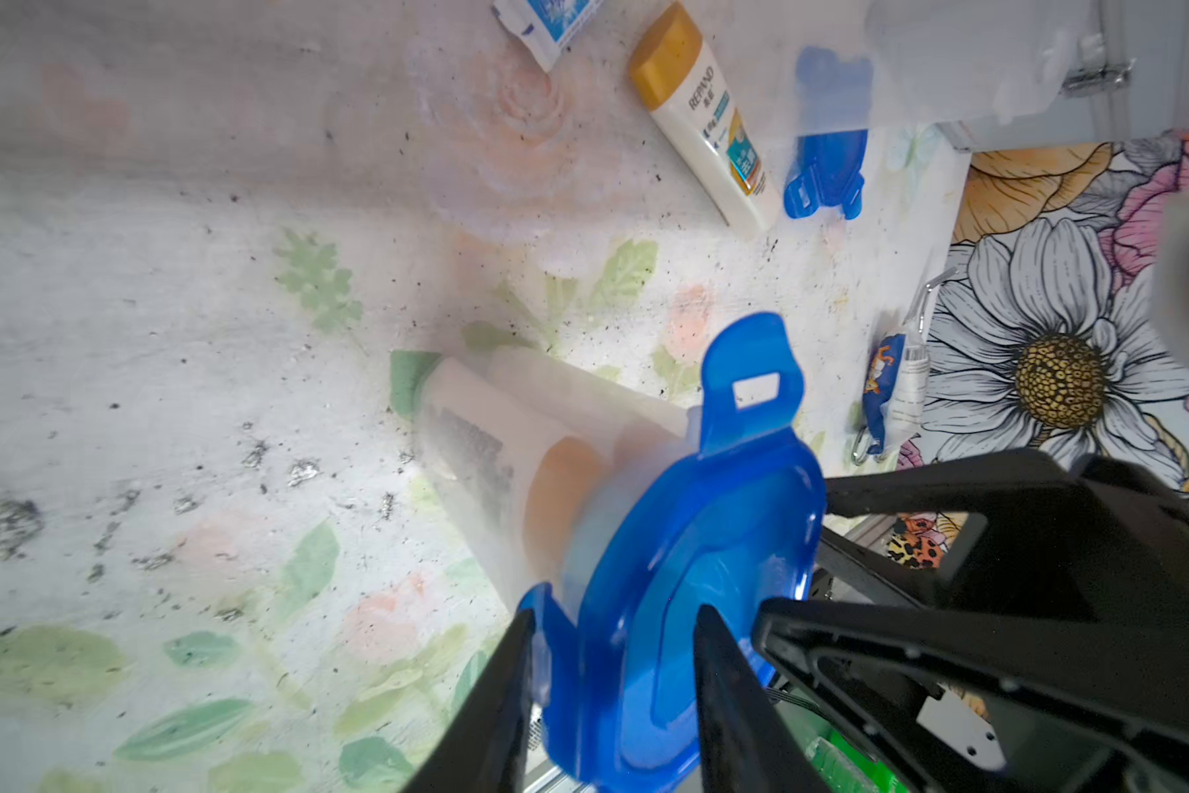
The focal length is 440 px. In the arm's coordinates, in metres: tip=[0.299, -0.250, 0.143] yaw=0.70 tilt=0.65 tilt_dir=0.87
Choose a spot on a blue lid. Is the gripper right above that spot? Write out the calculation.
Blue lid: pixel (715, 540)
Going straight down, the gripper lands at: (620, 635)
Offset right in the picture ≈ 0.020 m
Offset up in the picture ≈ 0.019 m
Picture right, in the arm's axes = (cos(yaw), sin(yaw)) = (cos(0.70), sin(0.70)) = (0.765, 0.644)
Picture up, in the arm's axes = (-sin(yaw), cos(yaw)) = (-0.644, 0.765)
Move = offset right * picture right + offset up * picture up = 0.020 * (0.765, 0.644) + 0.019 * (-0.644, 0.765) = (0.003, 0.027) m
Goal = tip + move = (0.299, -0.250) + (0.003, 0.027) = (0.302, -0.223) m
Distance to move = sqrt(0.003^2 + 0.027^2) = 0.027 m
Lined up (within 0.02 m)? 0.027 >= 0.02, so no
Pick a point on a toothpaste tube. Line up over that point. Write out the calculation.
Toothpaste tube: pixel (543, 34)
Going straight down, the gripper lands at: (620, 635)
Offset right in the picture ≈ 0.063 m (as if seen from straight overhead; perspective puts the point's pixel left of the landing spot)
Offset up in the picture ≈ 0.142 m
Picture right, in the arm's axes = (cos(yaw), sin(yaw)) = (cos(0.70), sin(0.70)) = (0.765, 0.644)
Picture up, in the arm's axes = (-sin(yaw), cos(yaw)) = (-0.644, 0.765)
Move = offset right * picture right + offset up * picture up = 0.063 * (0.765, 0.644) + 0.142 * (-0.644, 0.765) = (-0.043, 0.149) m
Goal = tip + move = (0.299, -0.250) + (-0.043, 0.149) = (0.256, -0.101) m
Distance to move = sqrt((-0.043)^2 + 0.149^2) = 0.155 m
Already lined up (within 0.02 m)? 0.155 >= 0.02, so no
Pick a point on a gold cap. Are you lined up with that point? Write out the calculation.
Gold cap: pixel (666, 53)
Going straight down, the gripper lands at: (620, 635)
Offset right in the picture ≈ 0.121 m
Offset up in the picture ≈ 0.142 m
Picture right, in the arm's axes = (cos(yaw), sin(yaw)) = (cos(0.70), sin(0.70)) = (0.765, 0.644)
Picture up, in the arm's axes = (-sin(yaw), cos(yaw)) = (-0.644, 0.765)
Move = offset right * picture right + offset up * picture up = 0.121 * (0.765, 0.644) + 0.142 * (-0.644, 0.765) = (0.001, 0.187) m
Goal = tip + move = (0.299, -0.250) + (0.001, 0.187) = (0.300, -0.063) m
Distance to move = sqrt(0.001^2 + 0.187^2) = 0.187 m
Lined up (within 0.02 m)? 0.187 >= 0.02, so no
